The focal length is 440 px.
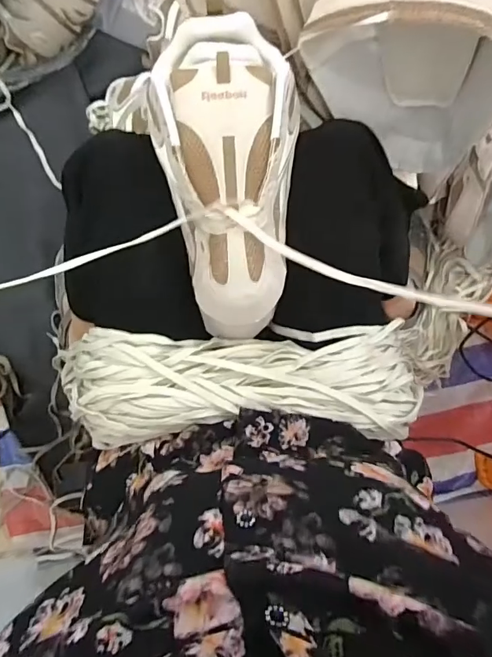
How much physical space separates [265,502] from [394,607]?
105 mm

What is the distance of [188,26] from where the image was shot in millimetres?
385

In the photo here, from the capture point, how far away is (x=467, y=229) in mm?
642

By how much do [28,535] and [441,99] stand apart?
0.889m

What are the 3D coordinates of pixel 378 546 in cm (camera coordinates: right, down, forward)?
(7.3, 12.0, 24.5)

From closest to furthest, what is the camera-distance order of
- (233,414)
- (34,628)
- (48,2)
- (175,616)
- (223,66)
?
1. (175,616)
2. (34,628)
3. (223,66)
4. (233,414)
5. (48,2)

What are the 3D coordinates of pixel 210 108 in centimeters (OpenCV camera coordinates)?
(-3.0, -18.6, 37.5)

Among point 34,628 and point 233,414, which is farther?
point 233,414

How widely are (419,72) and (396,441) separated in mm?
378

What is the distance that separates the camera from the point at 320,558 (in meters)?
0.251

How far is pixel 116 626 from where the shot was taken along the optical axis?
217 mm

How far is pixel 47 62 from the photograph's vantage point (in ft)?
2.345

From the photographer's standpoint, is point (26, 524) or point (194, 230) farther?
point (26, 524)

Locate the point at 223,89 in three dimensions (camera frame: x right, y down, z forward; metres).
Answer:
(-0.019, -0.200, 0.372)

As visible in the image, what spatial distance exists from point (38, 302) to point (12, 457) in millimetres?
276

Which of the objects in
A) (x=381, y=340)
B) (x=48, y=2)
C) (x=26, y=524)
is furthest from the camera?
(x=26, y=524)

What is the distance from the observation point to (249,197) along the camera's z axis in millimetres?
408

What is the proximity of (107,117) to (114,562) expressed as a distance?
0.635 m

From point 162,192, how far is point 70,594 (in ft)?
1.137

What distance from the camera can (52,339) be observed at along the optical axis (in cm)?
74.7

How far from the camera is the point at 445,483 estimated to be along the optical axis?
0.792 meters

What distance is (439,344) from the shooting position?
753 millimetres

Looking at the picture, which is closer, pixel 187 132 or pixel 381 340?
pixel 187 132
